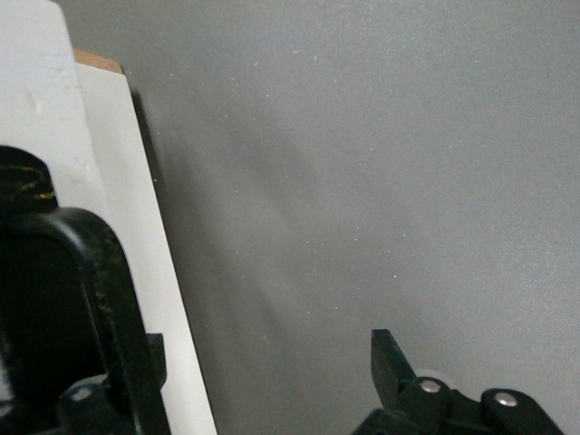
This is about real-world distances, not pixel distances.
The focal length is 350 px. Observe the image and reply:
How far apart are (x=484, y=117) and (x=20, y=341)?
0.260 metres

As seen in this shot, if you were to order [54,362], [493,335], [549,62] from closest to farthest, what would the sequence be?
[54,362], [549,62], [493,335]

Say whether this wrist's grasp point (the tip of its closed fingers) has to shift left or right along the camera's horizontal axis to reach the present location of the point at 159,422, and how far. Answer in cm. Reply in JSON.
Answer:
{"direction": "left", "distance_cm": 3.3}

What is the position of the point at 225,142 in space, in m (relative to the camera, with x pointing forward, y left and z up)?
(0.261, 0.050, 0.059)

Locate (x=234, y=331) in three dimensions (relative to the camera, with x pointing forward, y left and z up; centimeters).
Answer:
(29.7, 5.0, -9.3)

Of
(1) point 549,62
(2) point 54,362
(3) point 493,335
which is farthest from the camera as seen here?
(3) point 493,335

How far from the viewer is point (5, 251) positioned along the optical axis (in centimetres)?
10.1

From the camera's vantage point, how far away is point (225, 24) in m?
0.242

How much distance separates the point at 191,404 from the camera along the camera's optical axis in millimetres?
284

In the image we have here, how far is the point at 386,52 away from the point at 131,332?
0.217 m

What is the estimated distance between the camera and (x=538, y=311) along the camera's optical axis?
0.808ft

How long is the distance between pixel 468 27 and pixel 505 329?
0.680 ft

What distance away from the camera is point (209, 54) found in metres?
0.248

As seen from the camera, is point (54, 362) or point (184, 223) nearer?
point (54, 362)

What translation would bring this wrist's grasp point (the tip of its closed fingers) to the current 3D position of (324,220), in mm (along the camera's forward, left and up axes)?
(96, -34, 63)

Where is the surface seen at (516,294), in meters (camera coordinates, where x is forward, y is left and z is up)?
(0.246, -0.158, -0.052)

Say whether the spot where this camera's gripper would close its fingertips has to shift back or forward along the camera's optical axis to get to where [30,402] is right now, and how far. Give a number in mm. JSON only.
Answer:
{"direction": "back", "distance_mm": 55}

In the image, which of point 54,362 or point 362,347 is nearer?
point 54,362

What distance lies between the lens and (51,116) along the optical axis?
0.123 metres

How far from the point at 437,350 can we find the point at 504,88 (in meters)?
0.190

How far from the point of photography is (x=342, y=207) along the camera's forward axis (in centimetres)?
25.6

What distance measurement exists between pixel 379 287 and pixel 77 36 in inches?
11.67

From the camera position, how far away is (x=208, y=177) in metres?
0.269

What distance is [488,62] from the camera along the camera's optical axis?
8.56 inches

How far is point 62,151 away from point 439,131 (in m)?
0.212

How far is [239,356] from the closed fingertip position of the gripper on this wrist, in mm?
152
